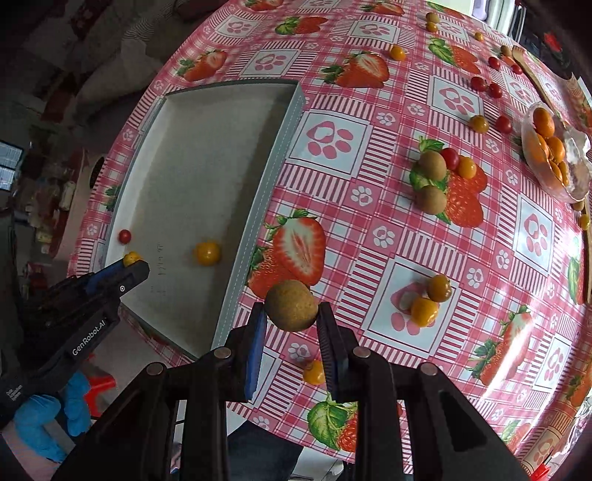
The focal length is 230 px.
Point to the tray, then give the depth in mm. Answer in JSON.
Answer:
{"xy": [255, 207], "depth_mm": 183}

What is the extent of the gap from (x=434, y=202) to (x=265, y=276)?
16.2 cm

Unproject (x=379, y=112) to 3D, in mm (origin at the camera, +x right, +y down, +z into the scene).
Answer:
(93, -147, 193)

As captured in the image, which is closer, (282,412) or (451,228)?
(451,228)

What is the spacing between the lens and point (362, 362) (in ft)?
0.226

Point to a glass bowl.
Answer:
[577,163]

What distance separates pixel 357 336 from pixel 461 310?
0.100 m

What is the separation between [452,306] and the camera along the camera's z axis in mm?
160

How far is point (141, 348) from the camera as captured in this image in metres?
0.280

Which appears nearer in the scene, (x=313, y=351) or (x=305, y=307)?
(x=305, y=307)

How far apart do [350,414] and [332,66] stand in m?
0.393

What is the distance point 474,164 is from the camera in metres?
0.148

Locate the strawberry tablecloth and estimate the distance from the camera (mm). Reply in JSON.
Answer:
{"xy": [333, 148], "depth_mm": 202}

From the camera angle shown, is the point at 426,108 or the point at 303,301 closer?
the point at 303,301

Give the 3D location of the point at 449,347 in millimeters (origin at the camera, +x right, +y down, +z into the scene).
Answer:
(143, 86, 156)

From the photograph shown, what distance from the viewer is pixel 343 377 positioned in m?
0.067

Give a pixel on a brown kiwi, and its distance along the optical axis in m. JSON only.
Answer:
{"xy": [291, 303], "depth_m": 0.107}

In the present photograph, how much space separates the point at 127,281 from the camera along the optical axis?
0.153 metres

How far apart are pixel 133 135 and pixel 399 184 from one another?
1.187 ft

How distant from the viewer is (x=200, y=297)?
220mm

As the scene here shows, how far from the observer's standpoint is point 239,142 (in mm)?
227
